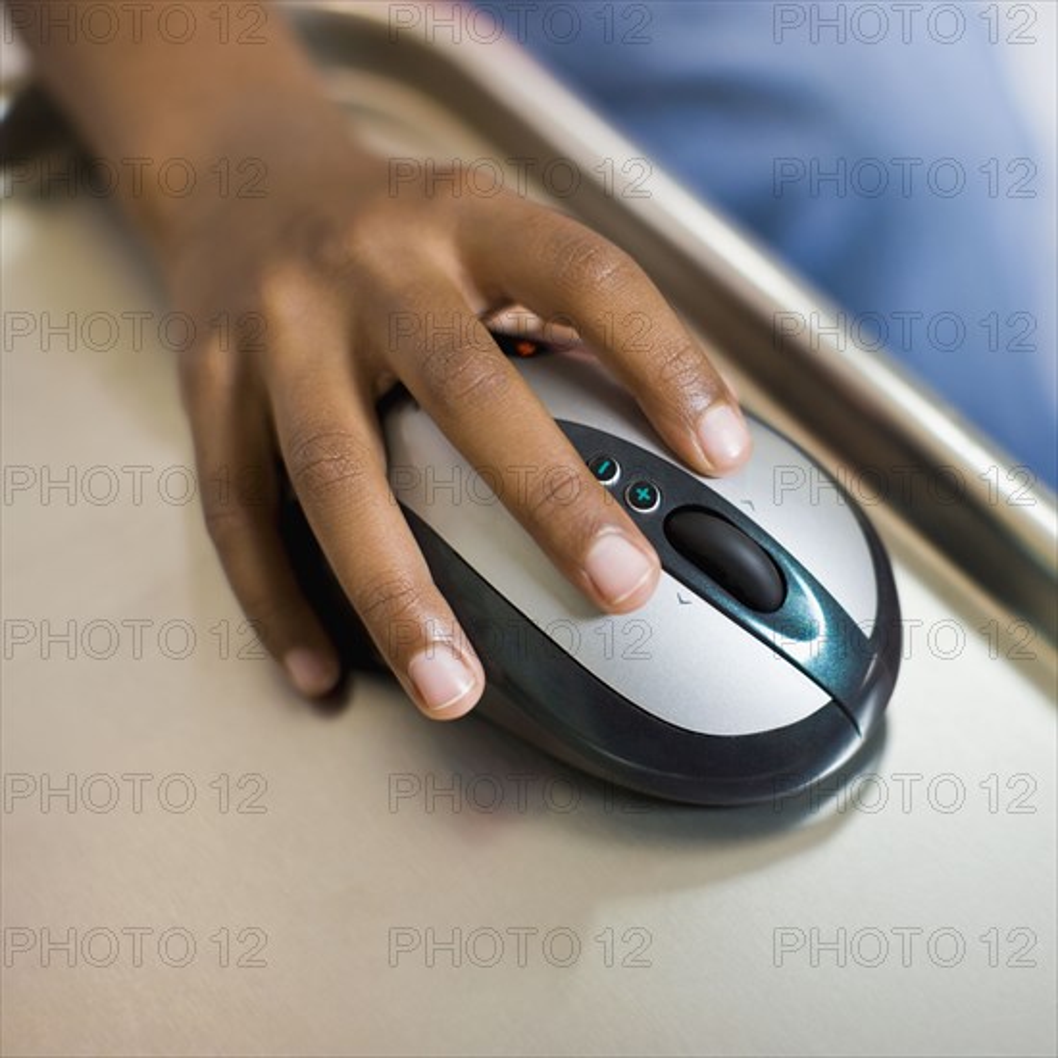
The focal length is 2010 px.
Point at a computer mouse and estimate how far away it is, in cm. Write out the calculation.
Location: (710, 622)
Edge pixels: (387, 449), (880, 718)
Apparent size = √((880 − 387)² + (718 − 449)²) = 562 px
True size ≈ 9.5 cm
Depth = focal length × true size / apparent size = 2010 × 9.5 / 562 = 34.0 cm
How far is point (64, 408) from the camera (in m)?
0.404
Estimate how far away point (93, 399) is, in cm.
40.5
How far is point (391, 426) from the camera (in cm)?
36.7
